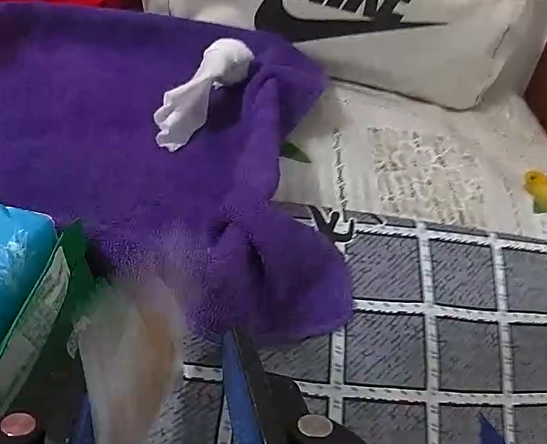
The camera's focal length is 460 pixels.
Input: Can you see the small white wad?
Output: Yes
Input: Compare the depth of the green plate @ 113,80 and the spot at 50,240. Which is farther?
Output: I can't tell, because I don't see any green plate.
